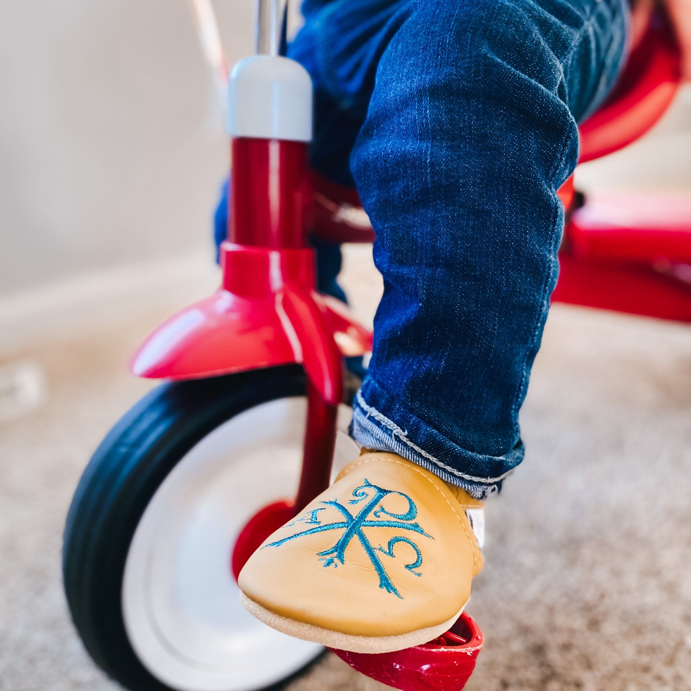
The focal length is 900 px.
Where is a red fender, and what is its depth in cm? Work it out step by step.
Pixel: (258, 324)
Edge pixels: (139, 347), (349, 314)
Size in pixels = sqrt((349 - 139)^2 + (347 - 314)^2) = 213 px
Actual size ≈ 11.2 cm
Depth = focal length * actual size / size in pixels = 900 * 11.2 / 213 = 47.3 cm
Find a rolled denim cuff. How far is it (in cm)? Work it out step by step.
Pixel: (427, 445)
Edge pixels: (354, 410), (501, 481)
Size in pixels = sqrt((501 - 354)^2 + (481 - 410)^2) = 163 px
Actual size ≈ 7.4 cm
Depth = focal length * actual size / size in pixels = 900 * 7.4 / 163 = 40.9 cm
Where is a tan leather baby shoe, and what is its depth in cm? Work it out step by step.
Pixel: (368, 559)
Edge pixels: (248, 609), (480, 508)
Size in pixels = sqrt((480 - 248)^2 + (609 - 508)^2) = 253 px
Actual size ≈ 10.5 cm
Depth = focal length * actual size / size in pixels = 900 * 10.5 / 253 = 37.4 cm
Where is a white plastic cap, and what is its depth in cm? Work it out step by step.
Pixel: (269, 100)
Edge pixels: (231, 72), (311, 128)
Size in pixels = sqrt((311 - 231)^2 + (128 - 72)^2) = 98 px
Actual size ≈ 5.1 cm
Depth = focal length * actual size / size in pixels = 900 * 5.1 / 98 = 46.8 cm
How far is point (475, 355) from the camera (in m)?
0.400
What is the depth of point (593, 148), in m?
0.551
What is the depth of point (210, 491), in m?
0.496
